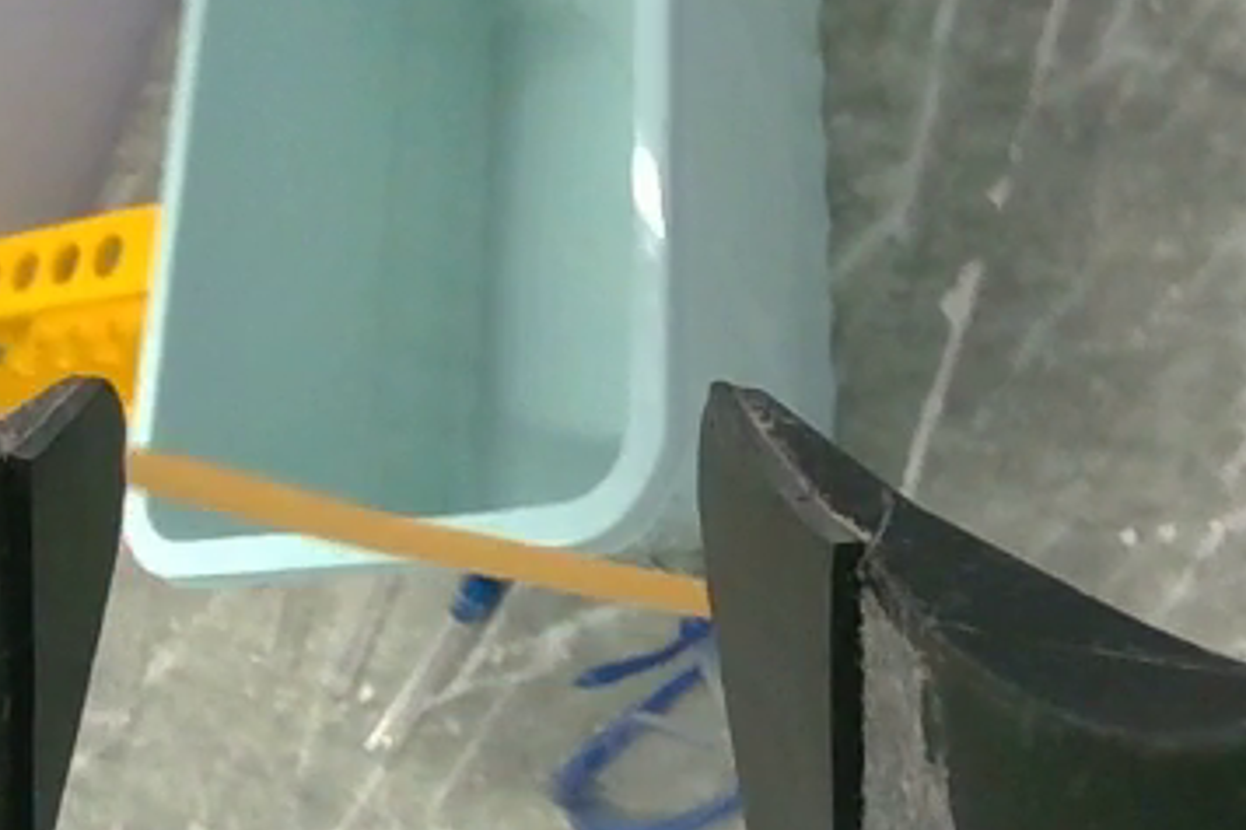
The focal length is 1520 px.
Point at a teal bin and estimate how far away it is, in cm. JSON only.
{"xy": [498, 229], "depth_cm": 63.3}
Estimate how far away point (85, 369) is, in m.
0.714
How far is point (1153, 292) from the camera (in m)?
0.452
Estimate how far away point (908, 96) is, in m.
0.527
